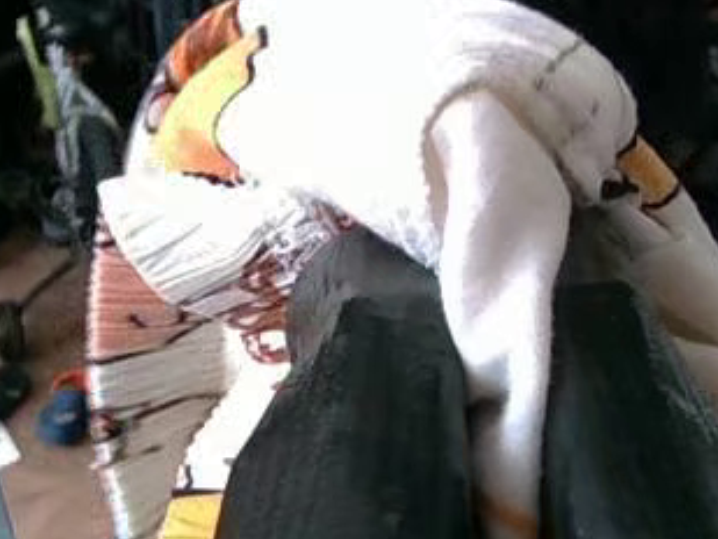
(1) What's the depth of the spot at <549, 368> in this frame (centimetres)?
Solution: 6.5 centimetres.
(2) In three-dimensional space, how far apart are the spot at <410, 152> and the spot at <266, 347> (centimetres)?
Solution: 5.1 centimetres.
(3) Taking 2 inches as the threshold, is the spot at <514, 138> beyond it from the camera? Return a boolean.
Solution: True
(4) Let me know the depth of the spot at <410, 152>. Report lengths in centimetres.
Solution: 7.4 centimetres.
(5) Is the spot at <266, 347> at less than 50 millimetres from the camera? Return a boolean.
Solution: False
